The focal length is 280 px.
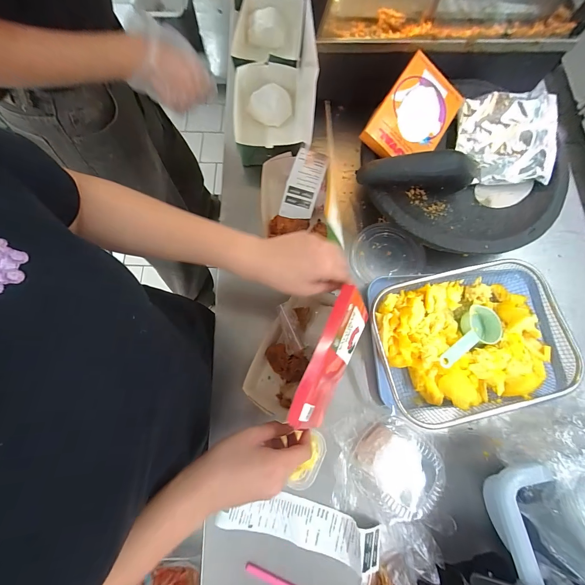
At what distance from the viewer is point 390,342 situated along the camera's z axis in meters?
0.440

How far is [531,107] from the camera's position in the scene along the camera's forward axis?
0.478m

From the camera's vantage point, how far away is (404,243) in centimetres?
51.5

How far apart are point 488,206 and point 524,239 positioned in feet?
0.288

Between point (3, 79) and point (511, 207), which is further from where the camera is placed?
point (511, 207)

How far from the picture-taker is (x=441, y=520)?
414mm

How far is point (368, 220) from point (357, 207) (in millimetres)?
34

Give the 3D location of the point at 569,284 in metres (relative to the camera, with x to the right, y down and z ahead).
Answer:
(0.503, -0.014, 0.507)

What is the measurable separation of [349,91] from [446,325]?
48.0cm

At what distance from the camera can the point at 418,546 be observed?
1.279 feet

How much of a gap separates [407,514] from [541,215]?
494mm

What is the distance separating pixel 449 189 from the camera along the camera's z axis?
1.555ft

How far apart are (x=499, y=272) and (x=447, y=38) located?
0.407 meters

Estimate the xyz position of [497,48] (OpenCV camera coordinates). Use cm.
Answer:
(35.6, -42.5, 48.6)

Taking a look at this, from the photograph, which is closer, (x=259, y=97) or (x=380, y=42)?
(x=380, y=42)

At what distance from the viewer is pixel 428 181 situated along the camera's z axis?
45.5cm

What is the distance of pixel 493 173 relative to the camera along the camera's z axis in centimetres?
48.8

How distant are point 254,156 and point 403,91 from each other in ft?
0.905

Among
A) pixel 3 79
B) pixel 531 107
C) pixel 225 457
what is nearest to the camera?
pixel 225 457

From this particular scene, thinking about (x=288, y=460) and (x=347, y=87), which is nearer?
(x=288, y=460)

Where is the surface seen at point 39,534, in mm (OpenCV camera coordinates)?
(-188, 180, 207)

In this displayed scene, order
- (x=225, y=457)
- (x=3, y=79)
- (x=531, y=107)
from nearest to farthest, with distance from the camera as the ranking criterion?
1. (x=225, y=457)
2. (x=3, y=79)
3. (x=531, y=107)

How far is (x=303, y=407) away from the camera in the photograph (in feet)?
0.998
